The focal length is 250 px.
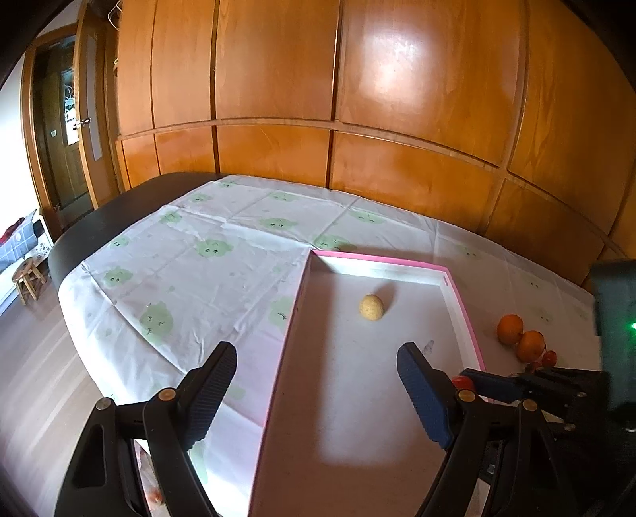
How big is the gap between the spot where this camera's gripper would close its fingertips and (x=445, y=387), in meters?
0.074

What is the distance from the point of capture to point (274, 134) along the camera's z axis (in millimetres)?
539

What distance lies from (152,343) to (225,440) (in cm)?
13.4

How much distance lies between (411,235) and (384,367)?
272 mm

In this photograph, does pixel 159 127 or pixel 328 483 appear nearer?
pixel 328 483

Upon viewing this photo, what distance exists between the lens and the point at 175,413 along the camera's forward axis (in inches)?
2.42

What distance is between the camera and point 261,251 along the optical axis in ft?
1.151

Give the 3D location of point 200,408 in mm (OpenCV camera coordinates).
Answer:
(-41, 47, 71)

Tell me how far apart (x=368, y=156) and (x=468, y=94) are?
27.1 cm

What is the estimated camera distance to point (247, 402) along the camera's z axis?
0.603 ft

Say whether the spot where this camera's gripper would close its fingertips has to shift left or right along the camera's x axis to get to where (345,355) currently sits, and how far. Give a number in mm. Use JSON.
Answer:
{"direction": "right", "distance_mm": 28}

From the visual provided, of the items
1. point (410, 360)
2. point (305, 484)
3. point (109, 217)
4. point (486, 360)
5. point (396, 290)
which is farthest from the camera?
point (109, 217)

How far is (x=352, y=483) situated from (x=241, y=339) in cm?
17.2

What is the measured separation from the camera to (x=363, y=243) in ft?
1.234

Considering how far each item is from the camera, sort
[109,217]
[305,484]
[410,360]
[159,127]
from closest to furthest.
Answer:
[410,360]
[305,484]
[109,217]
[159,127]

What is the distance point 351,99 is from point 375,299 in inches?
17.11

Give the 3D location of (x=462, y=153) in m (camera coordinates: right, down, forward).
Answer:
(0.297, -0.251, 0.386)

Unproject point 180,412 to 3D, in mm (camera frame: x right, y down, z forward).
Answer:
(-45, 45, 63)

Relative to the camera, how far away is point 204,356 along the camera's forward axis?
0.212 metres

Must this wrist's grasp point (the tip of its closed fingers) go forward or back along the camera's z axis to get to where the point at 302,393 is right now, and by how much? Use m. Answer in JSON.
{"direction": "forward", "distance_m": 0.061}

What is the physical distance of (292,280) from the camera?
0.305m

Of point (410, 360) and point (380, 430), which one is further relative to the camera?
point (380, 430)

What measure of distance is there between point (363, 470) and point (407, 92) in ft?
1.897

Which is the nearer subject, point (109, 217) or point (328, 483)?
point (328, 483)

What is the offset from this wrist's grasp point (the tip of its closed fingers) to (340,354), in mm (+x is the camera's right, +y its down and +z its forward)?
(23, 39, 93)

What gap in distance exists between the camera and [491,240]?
17.88 inches

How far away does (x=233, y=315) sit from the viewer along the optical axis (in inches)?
10.16
